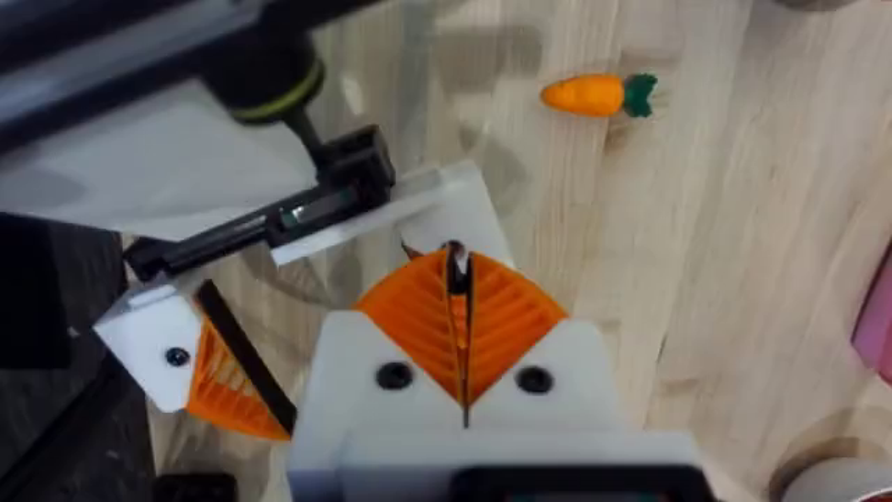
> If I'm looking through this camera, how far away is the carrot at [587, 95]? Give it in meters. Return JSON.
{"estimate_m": 0.351}
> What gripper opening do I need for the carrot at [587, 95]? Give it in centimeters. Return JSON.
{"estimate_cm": 2.8}
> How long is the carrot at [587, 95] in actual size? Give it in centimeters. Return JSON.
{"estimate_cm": 7.3}
